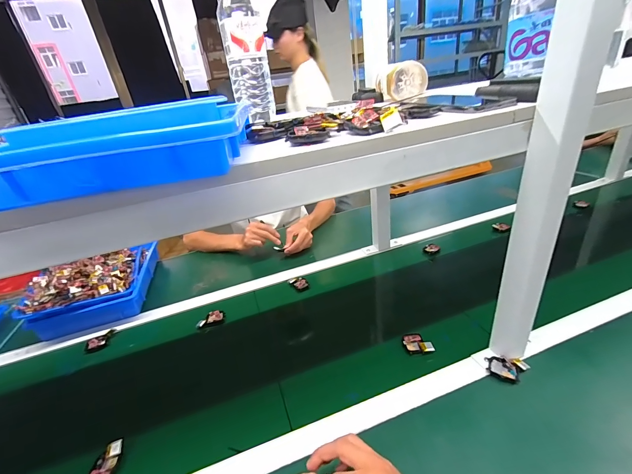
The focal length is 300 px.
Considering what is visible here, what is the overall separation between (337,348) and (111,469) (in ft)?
2.463

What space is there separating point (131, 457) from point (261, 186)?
0.624 metres

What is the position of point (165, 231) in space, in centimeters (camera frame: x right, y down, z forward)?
(-14.4, -0.5, 28.9)

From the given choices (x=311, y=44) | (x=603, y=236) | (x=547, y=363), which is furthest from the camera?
(x=311, y=44)

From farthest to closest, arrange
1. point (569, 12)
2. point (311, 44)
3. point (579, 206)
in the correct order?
point (311, 44)
point (579, 206)
point (569, 12)

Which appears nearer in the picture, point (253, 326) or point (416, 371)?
point (416, 371)

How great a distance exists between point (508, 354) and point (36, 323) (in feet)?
3.182

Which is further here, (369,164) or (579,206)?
(579,206)

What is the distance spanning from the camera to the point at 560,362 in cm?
50.1

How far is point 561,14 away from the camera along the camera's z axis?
1.039 feet

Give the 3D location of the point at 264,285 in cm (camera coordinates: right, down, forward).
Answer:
(-13.8, 13.0, 82.0)

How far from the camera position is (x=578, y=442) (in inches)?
16.17

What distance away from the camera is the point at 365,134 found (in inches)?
12.88

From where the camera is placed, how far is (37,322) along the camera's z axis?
0.684m

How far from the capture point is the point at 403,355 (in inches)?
22.43

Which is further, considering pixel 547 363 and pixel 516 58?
pixel 547 363

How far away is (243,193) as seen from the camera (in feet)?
1.006

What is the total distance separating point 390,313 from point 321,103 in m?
0.931

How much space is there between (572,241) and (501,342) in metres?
0.989

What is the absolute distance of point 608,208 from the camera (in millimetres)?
1061

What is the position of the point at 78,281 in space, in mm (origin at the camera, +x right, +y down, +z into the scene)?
(-588, 111, 750)

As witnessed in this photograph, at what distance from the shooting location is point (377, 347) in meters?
0.595

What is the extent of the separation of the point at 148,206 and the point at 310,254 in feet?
2.184
